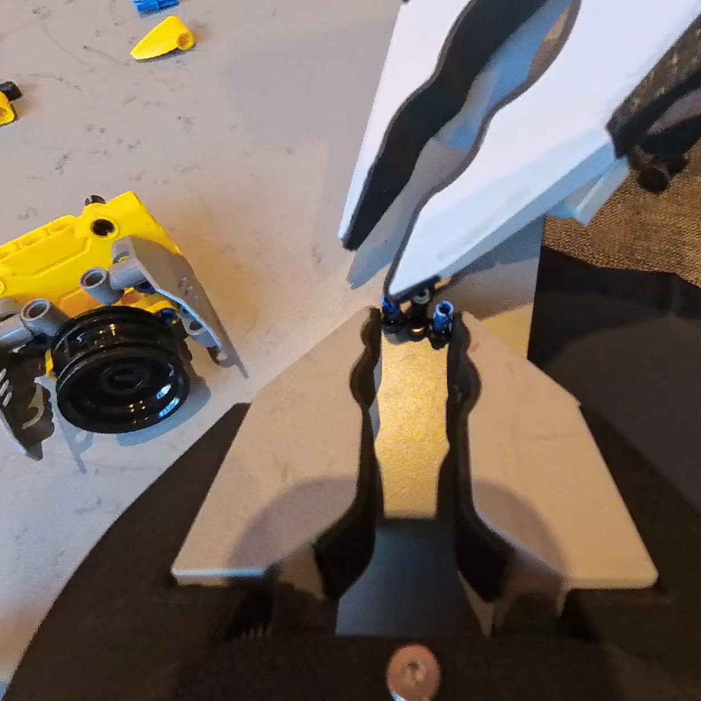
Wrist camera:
Which sits closer to the camera, the spot at pixel column 420, row 622 or the spot at pixel column 126, row 667, in this frame?
Answer:
The spot at pixel column 126, row 667 is nearer the lens.
Checking: how far is the spot at pixel column 371, row 389 from my camera right now? [centimeters] No need to be exact.
Answer:
Estimated at 11 centimetres.
Could you work out the distance between the spot at pixel column 241, row 428 and the spot at pixel column 371, row 389? [centimeters] No need to be exact.
Answer:
Around 3 centimetres.
Give me the depth of the spot at pixel column 16, row 465. [centimeters] No need to be exact.
Answer:
Looks like 15 centimetres.
Give the 3D distance separating the spot at pixel column 16, row 465 and the spot at pixel column 420, row 622. [centimeters] No need to be exact.
Answer:
The distance is about 13 centimetres.
Please tell me the depth of the spot at pixel column 241, row 428 as seen from the camera. [centimeters] No need to be exact.
Answer:
About 9 centimetres.
Which object, the spot at pixel column 402, row 469 or the spot at pixel column 262, row 597, has more distance to the camera?
Answer:
I'd go with the spot at pixel column 402, row 469.
